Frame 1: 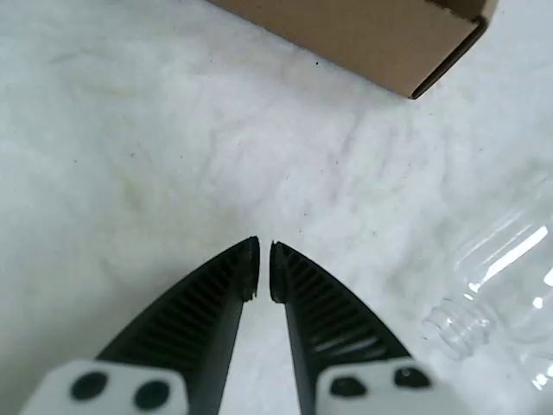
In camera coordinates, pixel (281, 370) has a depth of 15.2 cm.
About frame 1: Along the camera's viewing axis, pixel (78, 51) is 17.9 cm out.
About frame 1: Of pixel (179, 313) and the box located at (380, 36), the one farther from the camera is the box located at (380, 36).
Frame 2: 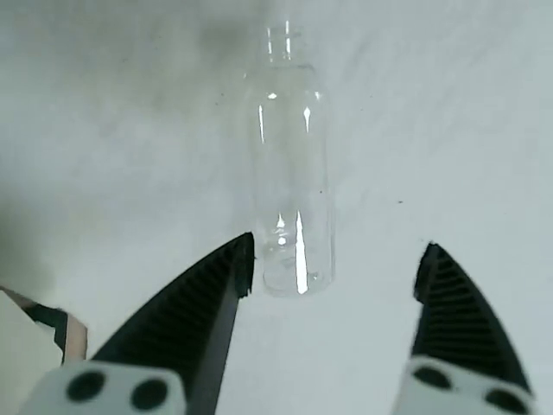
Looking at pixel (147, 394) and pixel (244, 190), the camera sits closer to pixel (147, 394).
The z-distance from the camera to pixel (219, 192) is 19.2 cm.
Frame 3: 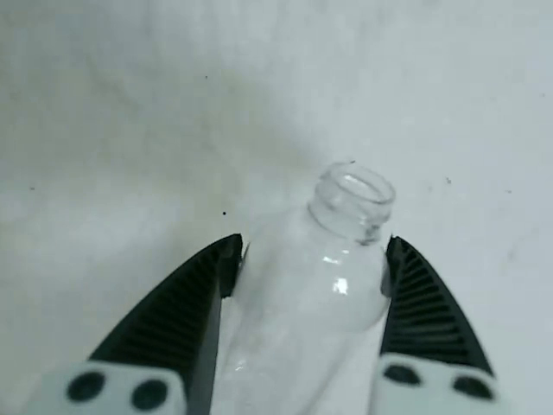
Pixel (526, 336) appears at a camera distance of 19.2 cm.
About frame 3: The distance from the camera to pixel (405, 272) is 11.5 cm.
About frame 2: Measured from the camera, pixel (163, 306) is 10.0 cm away.
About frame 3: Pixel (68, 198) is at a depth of 14.8 cm.
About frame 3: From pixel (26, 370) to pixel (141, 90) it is 12.9 cm.
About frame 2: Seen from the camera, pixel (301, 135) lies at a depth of 19.7 cm.
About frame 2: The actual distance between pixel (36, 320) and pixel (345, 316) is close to 16.3 cm.
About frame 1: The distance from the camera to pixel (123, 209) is 16.1 cm.
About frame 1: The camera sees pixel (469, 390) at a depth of 16.0 cm.
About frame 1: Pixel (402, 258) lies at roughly 16.9 cm from the camera.
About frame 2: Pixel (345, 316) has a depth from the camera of 23.7 cm.
